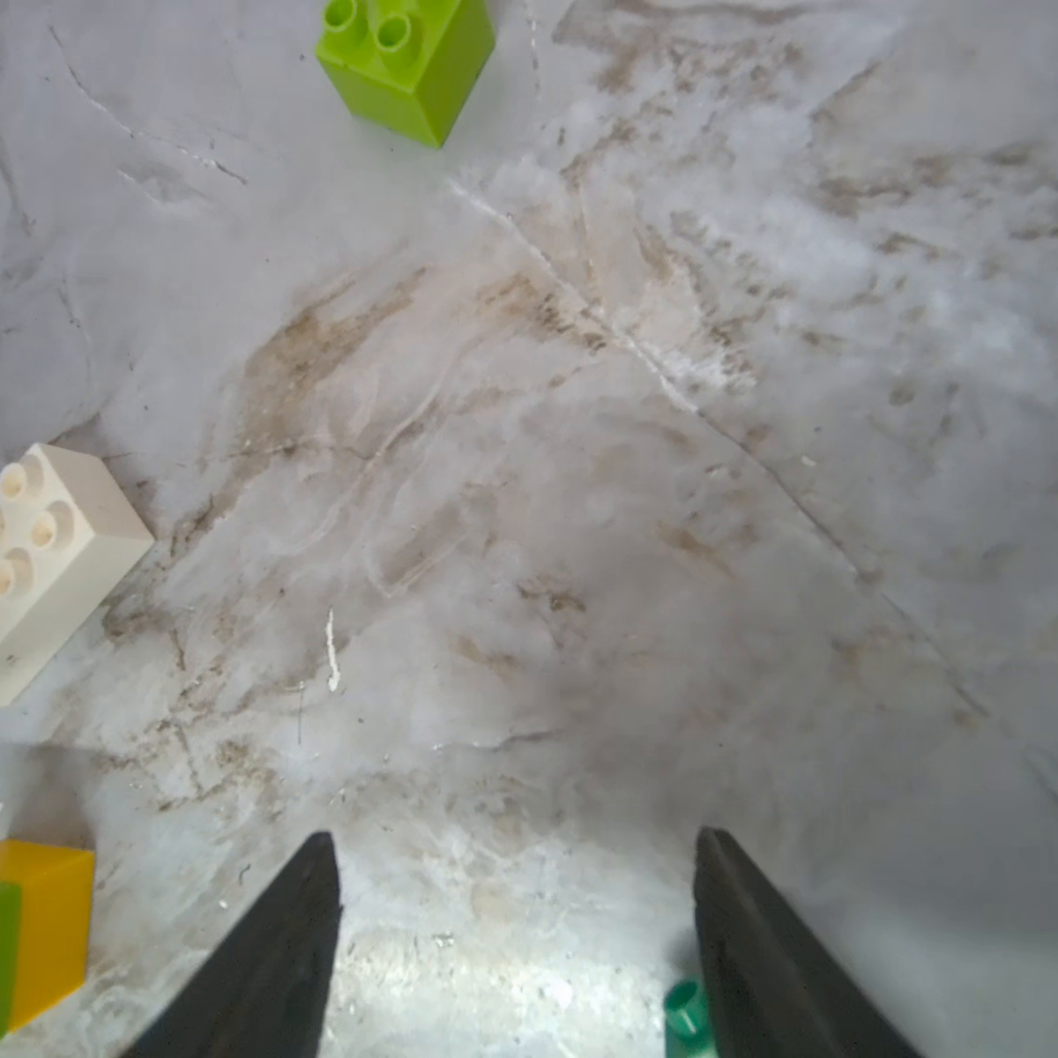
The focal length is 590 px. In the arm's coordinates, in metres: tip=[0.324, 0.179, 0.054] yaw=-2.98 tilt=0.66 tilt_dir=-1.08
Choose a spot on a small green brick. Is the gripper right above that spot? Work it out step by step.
Small green brick: at (405, 53)
Going straight down, the gripper lands at: (566, 797)
Offset right in the image ≈ -0.032 m
Offset up in the image ≈ 0.158 m
Image right, in the arm's axes = (cos(yaw), sin(yaw)) = (cos(-2.98), sin(-2.98)) = (-0.987, -0.161)
Image up, in the arm's axes = (-sin(yaw), cos(yaw)) = (0.161, -0.987)
Move = offset right * image right + offset up * image up = -0.032 * (-0.987, -0.161) + 0.158 * (0.161, -0.987) = (0.057, -0.151) m
New position = tip + move = (0.324, 0.179) + (0.057, -0.151) = (0.381, 0.028) m
Length of the move = sqrt(0.057^2 + (-0.151)^2) = 0.161 m
Lined up (within 0.02 m)? 0.161 >= 0.02, so no
